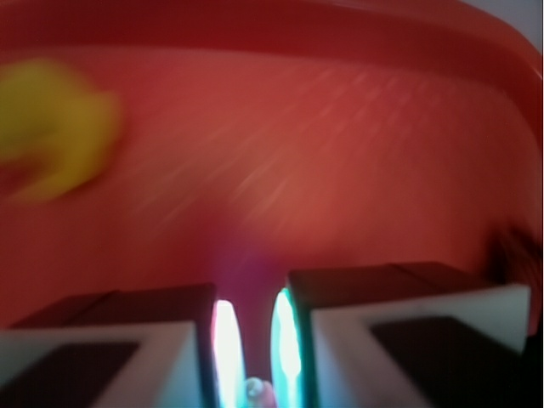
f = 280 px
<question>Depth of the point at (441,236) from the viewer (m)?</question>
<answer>Its depth is about 0.100 m.</answer>
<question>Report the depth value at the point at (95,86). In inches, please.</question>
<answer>The point at (95,86) sits about 3.2 in away.</answer>
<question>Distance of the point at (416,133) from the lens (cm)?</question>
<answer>Roughly 9.8 cm from the viewpoint.</answer>
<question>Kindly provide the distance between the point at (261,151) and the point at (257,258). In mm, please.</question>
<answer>Around 35 mm.</answer>
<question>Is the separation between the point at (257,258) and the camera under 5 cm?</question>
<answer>No.</answer>
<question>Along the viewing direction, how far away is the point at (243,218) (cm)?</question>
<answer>Approximately 9.1 cm.</answer>
